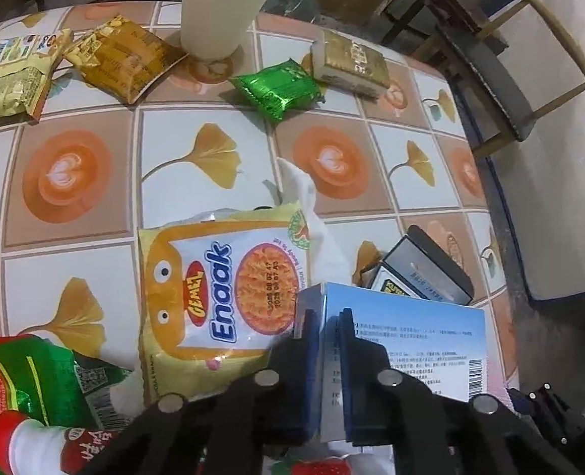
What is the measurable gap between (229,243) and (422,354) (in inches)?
4.21

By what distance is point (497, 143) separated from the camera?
2.248ft

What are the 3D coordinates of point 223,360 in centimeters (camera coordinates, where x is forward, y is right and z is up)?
(11.7, -2.9, -5.0)

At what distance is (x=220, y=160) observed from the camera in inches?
7.94

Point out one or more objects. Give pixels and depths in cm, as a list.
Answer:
- gold box (353, 62): 25.0 cm
- small green packet (277, 89): 21.0 cm
- yellow Enaak wrapper (222, 301): 12.6 cm

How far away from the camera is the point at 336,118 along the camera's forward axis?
0.256 m

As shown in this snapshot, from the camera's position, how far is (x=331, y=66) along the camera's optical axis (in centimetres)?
24.3

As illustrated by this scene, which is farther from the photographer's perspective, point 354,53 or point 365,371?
point 354,53

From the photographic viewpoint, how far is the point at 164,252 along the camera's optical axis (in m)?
0.123

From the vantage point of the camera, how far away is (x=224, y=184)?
0.198 meters

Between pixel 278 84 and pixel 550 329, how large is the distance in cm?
171.1

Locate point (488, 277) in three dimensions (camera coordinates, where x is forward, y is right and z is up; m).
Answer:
(0.275, 0.204, -0.042)

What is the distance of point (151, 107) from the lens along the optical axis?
0.631 feet

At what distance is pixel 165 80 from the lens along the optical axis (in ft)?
0.663

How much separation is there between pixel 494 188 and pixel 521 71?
618 mm

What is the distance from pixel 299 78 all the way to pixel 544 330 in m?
1.603

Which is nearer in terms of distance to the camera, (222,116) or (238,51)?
(222,116)

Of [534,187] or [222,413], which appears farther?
[534,187]
